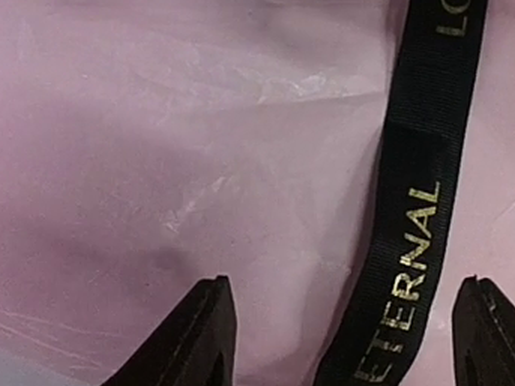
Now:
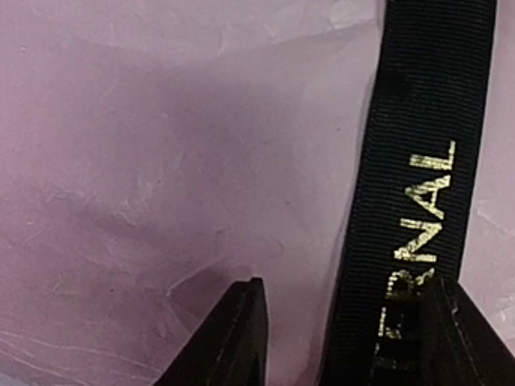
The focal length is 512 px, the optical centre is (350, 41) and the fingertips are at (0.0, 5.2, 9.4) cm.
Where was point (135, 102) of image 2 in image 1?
[185, 134]
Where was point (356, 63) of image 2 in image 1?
[364, 123]
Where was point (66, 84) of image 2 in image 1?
[124, 112]
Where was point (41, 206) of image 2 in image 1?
[91, 210]
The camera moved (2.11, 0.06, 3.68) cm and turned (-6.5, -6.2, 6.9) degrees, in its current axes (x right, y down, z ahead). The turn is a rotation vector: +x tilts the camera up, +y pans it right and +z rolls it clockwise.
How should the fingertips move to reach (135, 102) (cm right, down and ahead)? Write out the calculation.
Match in image 1: (185, 134)
Lens distortion: large, but it has little effect on this depth
With the camera's turn undone = (185, 134) rotated by (6.5, 6.2, -6.9) degrees = (255, 88)
Disparity in x = 255 − 135 = 120 px
Pixels from centre = 255 − 350 = -95 px
Depth = (focal length × move right − pixels from centre × move ahead) ÷ disparity = (512 × 2.11 − (-95) × 3.68) ÷ 120 = (1080.32 − (-349.6)) ÷ 120 = 1429.92 ÷ 120 = 11.9 cm
Right of the camera ≈ -5.3 cm
Down from the camera ≈ 1.5 cm
Offset = (right, down, depth) − fingertips = (-5.3, 1.5, 11.9) − (0.0, 5.2, 9.4) = (-5.3, -3.7, 2.5) cm
Would closing now pinch that exact spot? no
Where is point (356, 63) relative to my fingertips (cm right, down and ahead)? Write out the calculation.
Match in image 1: (364, 123)
Lens distortion: small
With the camera's turn undone = (364, 123) rotated by (6.5, 6.2, -6.9) degrees = (426, 59)
Disparity in x = 426 − 356 = 70 px
Pixels from centre = 426 − 350 = 76 px
Depth = (focal length × move right − pixels from centre × move ahead) ÷ disparity = (512 × 2.11 − 76 × 3.68) ÷ 70 = (1080.32 − 279.68) ÷ 70 = 800.64 ÷ 70 = 11.4 cm
Right of the camera = (x − centre x) × depth ÷ focal length = (356 − 350) × 11.4 ÷ 512 = 0.1 cm
Down from the camera = (y − centre y) × depth ÷ focal length = (63 − 41) × 11.4 ÷ 512 = 0.5 cm
Offset = (right, down, depth) − fingertips = (0.1, 0.5, 11.4) − (0.0, 5.2, 9.4) = (0.1, -4.7, 2.0) cm
Would closing now pinch that exact spot? no
